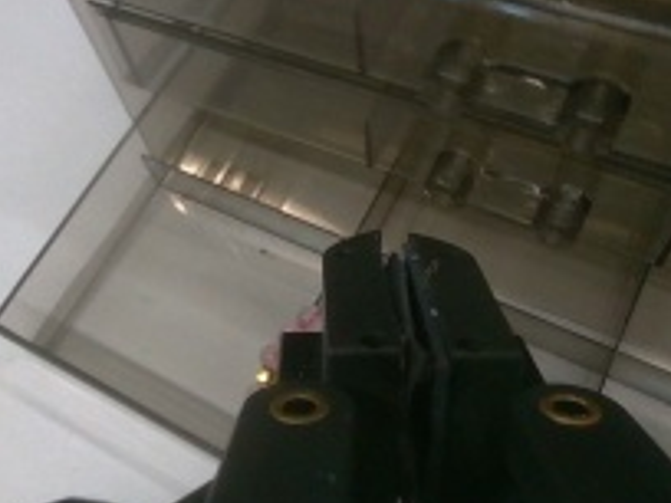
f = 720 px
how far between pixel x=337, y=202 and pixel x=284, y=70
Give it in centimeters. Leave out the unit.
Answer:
6.4
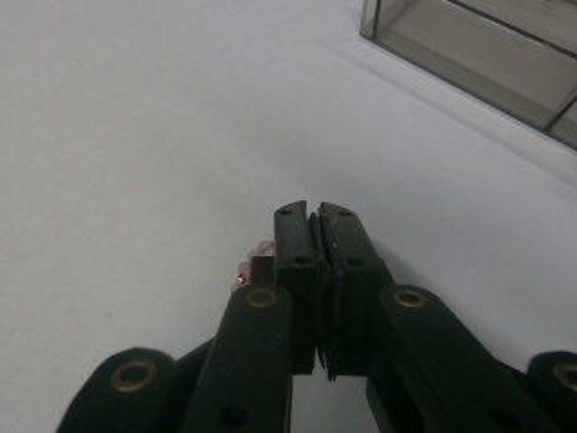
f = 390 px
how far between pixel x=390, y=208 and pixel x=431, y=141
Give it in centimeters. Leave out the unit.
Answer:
3.1
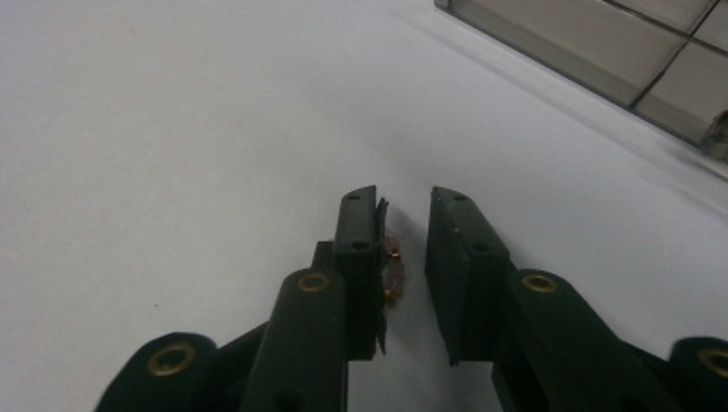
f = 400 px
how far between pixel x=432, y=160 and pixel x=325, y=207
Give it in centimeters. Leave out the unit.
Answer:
3.7
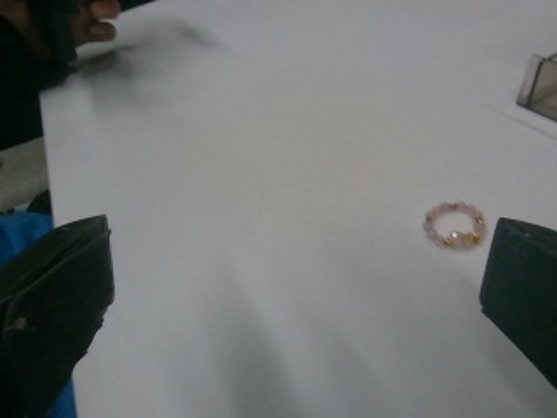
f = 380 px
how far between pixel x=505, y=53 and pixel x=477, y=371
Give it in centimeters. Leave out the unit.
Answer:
23.4
